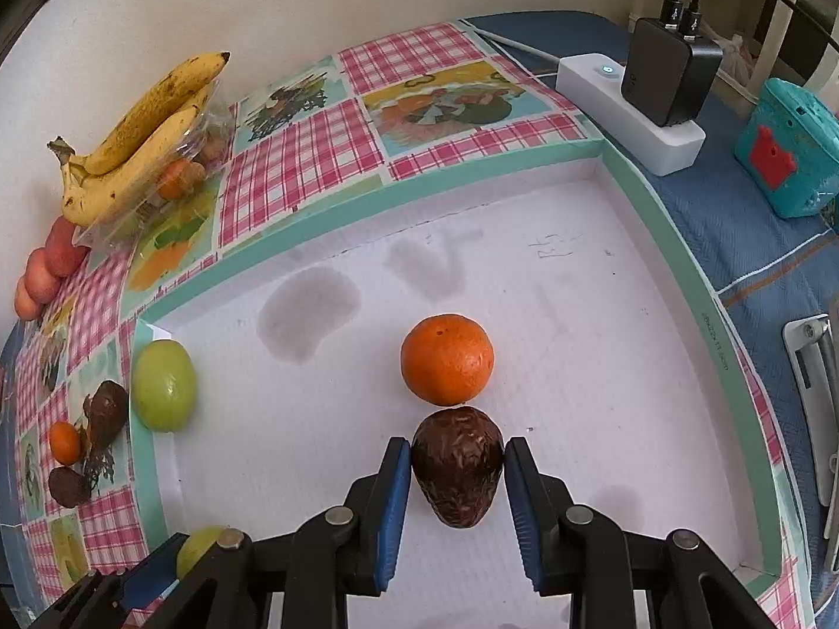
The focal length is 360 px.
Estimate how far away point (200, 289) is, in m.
0.166
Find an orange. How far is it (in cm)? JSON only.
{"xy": [447, 356], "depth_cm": 12.7}
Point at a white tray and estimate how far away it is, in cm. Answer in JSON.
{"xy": [604, 374], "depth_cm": 14.7}
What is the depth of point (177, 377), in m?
0.146
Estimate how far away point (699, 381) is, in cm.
13.9
